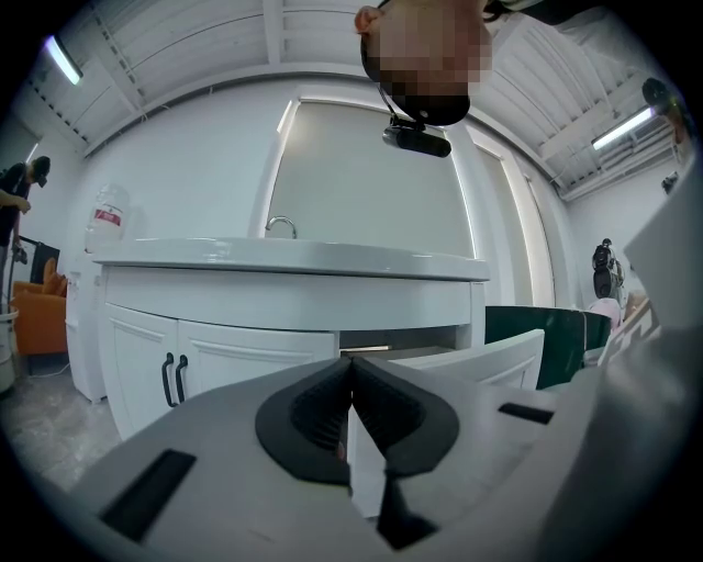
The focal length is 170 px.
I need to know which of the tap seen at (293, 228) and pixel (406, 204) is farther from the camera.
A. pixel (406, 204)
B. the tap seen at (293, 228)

A

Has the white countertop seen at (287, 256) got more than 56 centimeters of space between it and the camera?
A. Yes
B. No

B

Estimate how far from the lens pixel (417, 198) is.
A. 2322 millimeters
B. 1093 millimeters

B

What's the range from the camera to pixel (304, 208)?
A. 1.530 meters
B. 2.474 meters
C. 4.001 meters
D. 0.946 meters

D

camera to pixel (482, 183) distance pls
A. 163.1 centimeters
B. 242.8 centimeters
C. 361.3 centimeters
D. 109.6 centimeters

D

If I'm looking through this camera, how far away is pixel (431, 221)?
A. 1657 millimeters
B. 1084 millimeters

B

